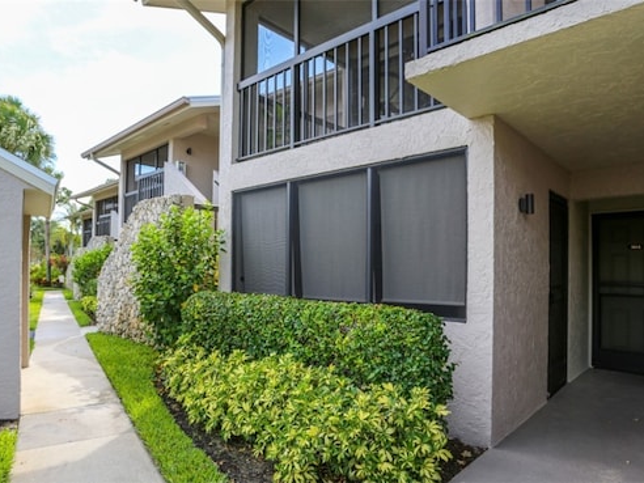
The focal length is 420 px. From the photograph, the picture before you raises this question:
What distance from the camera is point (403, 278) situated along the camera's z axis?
15.4 ft

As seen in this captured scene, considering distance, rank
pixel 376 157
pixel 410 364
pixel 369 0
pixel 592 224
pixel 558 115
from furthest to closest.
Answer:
1. pixel 592 224
2. pixel 369 0
3. pixel 376 157
4. pixel 558 115
5. pixel 410 364

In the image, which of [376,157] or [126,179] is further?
[126,179]

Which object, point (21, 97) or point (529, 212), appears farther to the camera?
point (21, 97)

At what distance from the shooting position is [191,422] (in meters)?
4.35

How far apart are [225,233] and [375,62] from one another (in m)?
3.39

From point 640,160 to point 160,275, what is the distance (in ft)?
22.3

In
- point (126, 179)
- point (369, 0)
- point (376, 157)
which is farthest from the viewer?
point (126, 179)

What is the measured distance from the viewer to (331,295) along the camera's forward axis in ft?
17.6

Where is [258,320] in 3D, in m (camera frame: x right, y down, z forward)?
(-0.72, 0.89, 4.76)

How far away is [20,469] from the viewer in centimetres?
339

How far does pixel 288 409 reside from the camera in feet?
11.5

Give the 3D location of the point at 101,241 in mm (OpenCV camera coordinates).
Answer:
(-8370, 3, 15587)

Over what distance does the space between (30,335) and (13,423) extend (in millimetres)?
5717

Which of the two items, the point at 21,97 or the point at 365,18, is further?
the point at 21,97

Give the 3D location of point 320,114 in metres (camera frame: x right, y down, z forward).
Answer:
(-0.04, -1.95, 6.53)

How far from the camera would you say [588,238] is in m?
7.11

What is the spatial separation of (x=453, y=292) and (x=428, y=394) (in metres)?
1.25

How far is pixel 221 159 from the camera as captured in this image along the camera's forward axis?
705 centimetres

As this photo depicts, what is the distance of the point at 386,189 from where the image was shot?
15.9ft

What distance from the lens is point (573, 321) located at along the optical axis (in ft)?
21.4

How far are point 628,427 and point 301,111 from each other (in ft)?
17.5

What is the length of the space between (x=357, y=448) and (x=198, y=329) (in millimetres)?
3241
